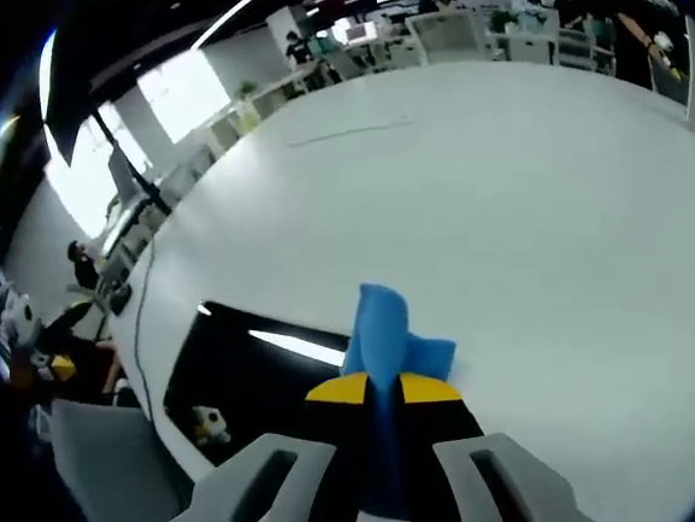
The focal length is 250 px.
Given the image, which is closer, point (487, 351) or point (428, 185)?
point (487, 351)

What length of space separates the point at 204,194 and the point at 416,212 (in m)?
0.60

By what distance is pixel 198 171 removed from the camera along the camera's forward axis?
419.9 cm

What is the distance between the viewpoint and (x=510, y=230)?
187mm

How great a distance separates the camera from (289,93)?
367.0 cm

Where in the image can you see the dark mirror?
(255, 375)

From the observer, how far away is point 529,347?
0.13 meters

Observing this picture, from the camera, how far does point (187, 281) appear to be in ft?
1.15

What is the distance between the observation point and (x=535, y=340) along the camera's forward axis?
12.9 cm

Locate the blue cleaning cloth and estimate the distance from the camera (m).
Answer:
[388,339], 0.111 m

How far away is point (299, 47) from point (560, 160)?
481.3 cm

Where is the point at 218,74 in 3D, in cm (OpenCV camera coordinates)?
(-293.3, -401.4, 389.1)

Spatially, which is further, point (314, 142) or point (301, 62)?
point (301, 62)

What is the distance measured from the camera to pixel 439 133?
0.33 meters

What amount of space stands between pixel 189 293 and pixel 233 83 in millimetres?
6025

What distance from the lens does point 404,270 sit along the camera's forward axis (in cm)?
20.7

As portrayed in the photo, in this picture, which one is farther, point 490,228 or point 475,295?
point 490,228

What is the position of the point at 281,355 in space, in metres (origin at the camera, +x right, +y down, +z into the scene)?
(-0.057, 0.078, 0.198)

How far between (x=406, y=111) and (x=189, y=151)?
5.14m
